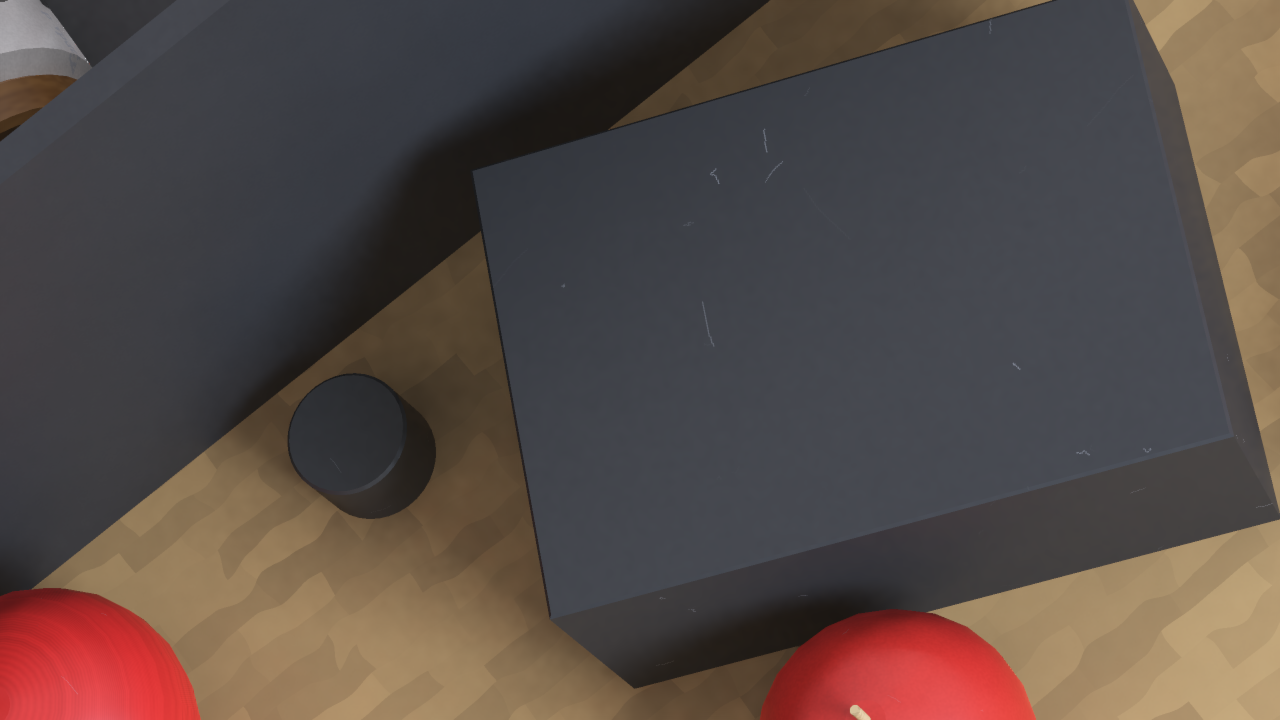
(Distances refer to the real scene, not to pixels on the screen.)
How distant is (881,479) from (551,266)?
104 millimetres

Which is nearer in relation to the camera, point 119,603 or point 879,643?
point 879,643

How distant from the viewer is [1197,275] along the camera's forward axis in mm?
1032

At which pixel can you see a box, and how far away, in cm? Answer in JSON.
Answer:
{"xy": [869, 342], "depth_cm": 104.4}

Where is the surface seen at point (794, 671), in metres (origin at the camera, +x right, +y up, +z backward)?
(0.037, -0.075, -1.043)

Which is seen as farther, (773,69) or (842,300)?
(773,69)

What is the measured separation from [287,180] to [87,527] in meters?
0.132

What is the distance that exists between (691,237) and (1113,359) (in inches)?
4.40

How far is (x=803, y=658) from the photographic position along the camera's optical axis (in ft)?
3.426

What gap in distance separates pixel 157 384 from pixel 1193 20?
0.935ft

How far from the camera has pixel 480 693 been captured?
112.4cm

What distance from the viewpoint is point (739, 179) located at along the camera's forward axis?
1.068m

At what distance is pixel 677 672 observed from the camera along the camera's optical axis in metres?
1.105

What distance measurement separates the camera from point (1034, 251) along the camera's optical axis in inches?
40.92

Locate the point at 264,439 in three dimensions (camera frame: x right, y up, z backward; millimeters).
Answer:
(-101, -21, -1165)

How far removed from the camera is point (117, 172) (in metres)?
1.040

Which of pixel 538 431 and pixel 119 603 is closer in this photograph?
pixel 538 431

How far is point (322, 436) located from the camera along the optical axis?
1133mm
